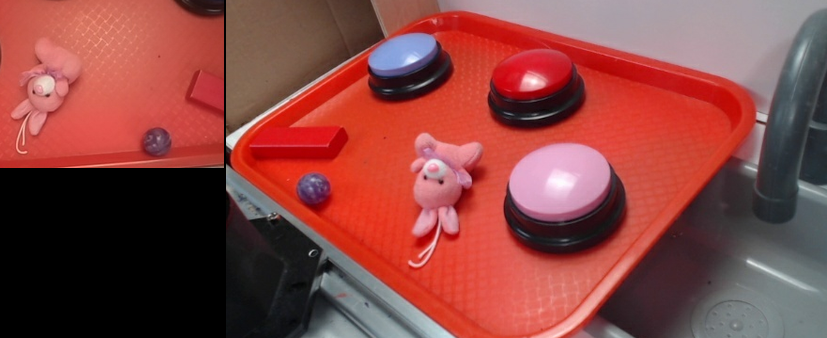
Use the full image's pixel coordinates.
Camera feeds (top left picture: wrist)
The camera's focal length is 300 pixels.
Planning a pinch grasp on the small purple ball at (156, 141): how wide is it?
-> 2.7 centimetres
distance the red tray at (112, 53) and the pink plush toy at (46, 88)
(A) 5.1 centimetres
(B) 7.8 centimetres
-> B
